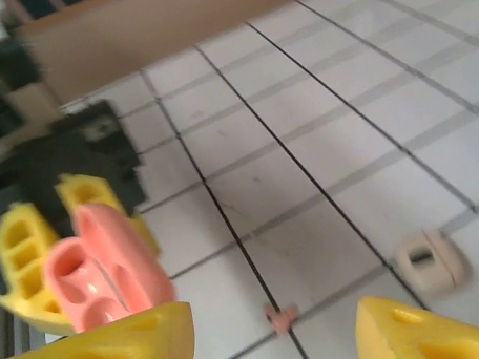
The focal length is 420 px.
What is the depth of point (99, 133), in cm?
22.1
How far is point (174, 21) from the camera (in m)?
0.737
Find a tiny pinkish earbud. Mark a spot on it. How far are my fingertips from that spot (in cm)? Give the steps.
Where the fingertips would meet: pixel (272, 321), depth ~ 9.3 cm
Tiny pinkish earbud: pixel (280, 315), depth ~ 33.5 cm
Ahead = object depth - fingertip depth = 33.5 - 9.3 = 24.2 cm
Right of the fingertips ~ 1.2 cm
Down from the fingertips ~ 8.5 cm
Straight-line distance = sqrt(ahead**2 + right**2 + down**2) = sqrt(24.2**2 + 1.2**2 + 8.5**2) = 25.7 cm
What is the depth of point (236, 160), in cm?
48.8
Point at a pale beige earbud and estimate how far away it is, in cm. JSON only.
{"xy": [431, 260], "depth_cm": 32.5}
